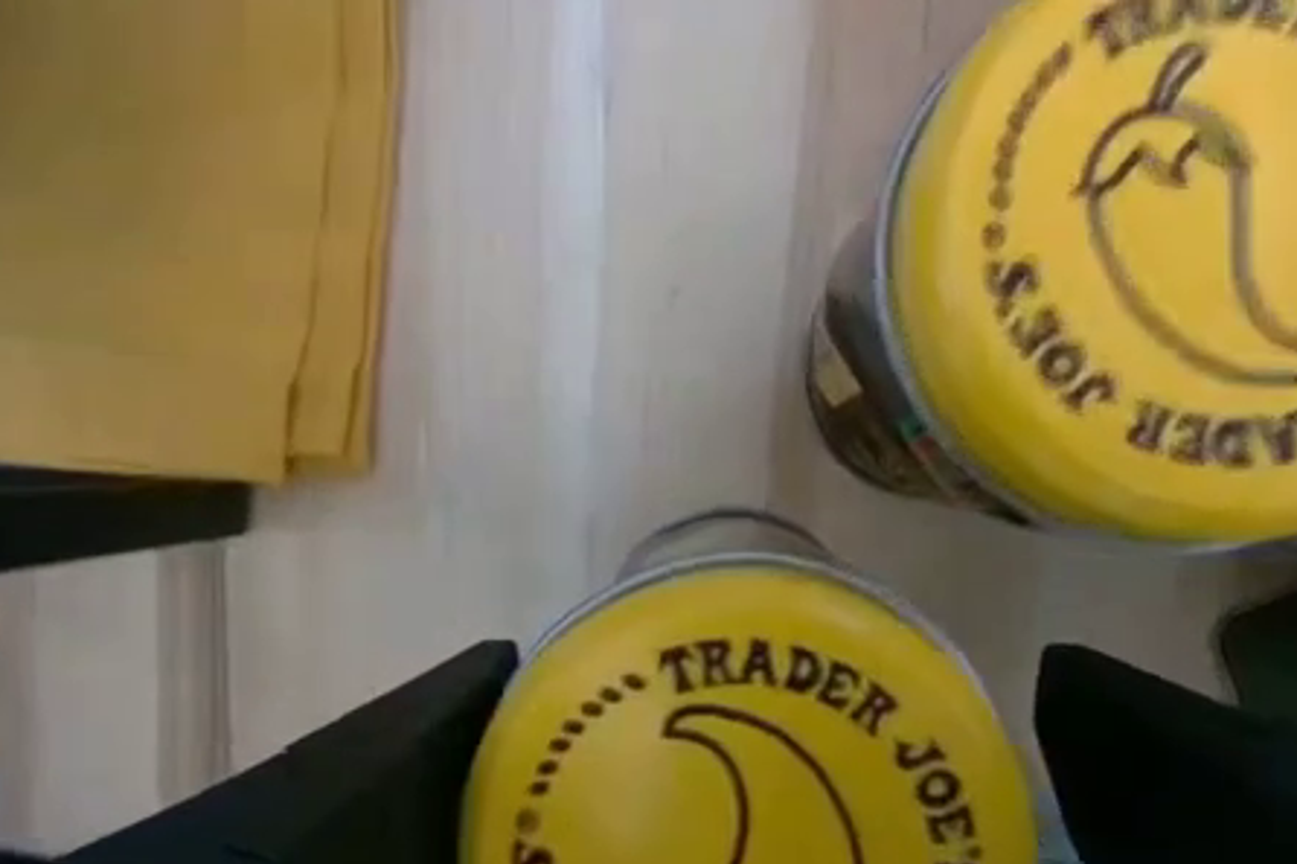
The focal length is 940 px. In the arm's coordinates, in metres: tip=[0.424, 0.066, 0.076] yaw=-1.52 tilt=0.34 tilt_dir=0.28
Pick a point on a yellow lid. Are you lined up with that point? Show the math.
Yellow lid: at (745, 862)
Spot straight below the gripper: (762, 698)
Offset right in the image ~ -0.001 m
Offset up in the image ~ -0.007 m
Image right, in the arm's axes = (cos(yaw), sin(yaw)) = (cos(-1.52), sin(-1.52)) = (0.051, -0.999)
Image up, in the arm's axes = (-sin(yaw), cos(yaw)) = (0.999, 0.051)
Move = offset right * image right + offset up * image up = -0.001 * (0.051, -0.999) + (-0.007) * (0.999, 0.051) = (-0.007, 0.001) m
Target = tip + move = (0.424, 0.066) + (-0.007, 0.001) = (0.417, 0.067) m
Length of the move = sqrt((-0.007)**2 + 0.001**2) = 0.007 m
Lined up (within 0.02 m)? 0.007 < 0.02, so yes
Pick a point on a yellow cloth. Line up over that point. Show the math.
Yellow cloth: at (62, 272)
Spot straight below the gripper: (762, 698)
Offset right in the image ~ -0.132 m
Offset up in the image ~ 0.068 m
Image right, in the arm's axes = (cos(yaw), sin(yaw)) = (cos(-1.52), sin(-1.52)) = (0.051, -0.999)
Image up, in the arm's axes = (-sin(yaw), cos(yaw)) = (0.999, 0.051)
Move = offset right * image right + offset up * image up = -0.132 * (0.051, -0.999) + 0.068 * (0.999, 0.051) = (0.061, 0.135) m
Target = tip + move = (0.424, 0.066) + (0.061, 0.135) = (0.485, 0.201) m
Length of the move = sqrt(0.061**2 + 0.135**2) = 0.148 m
Lined up already (within 0.02 m)? 0.148 >= 0.02, so no
